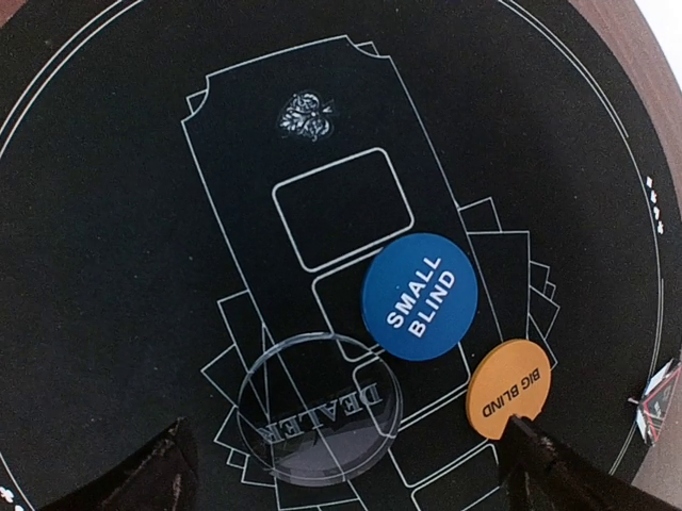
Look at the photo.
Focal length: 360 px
The surface at (248, 388) has a depth from the camera of 12.0 centimetres.
For the surface at (551, 44) versus the surface at (257, 488), the deeper object is the surface at (551, 44).
The Euclidean distance from the surface at (648, 191) to the surface at (281, 180) measures 22.9 centimetres.
The depth gap between the surface at (281, 180) and the farther surface at (648, 191) is 5.5 centimetres.
A string stretched from the surface at (551, 44) to the surface at (69, 412) would measure 29.3 centimetres.
As the crow flies, the surface at (248, 388) to the surface at (257, 488) is 4.5 centimetres.
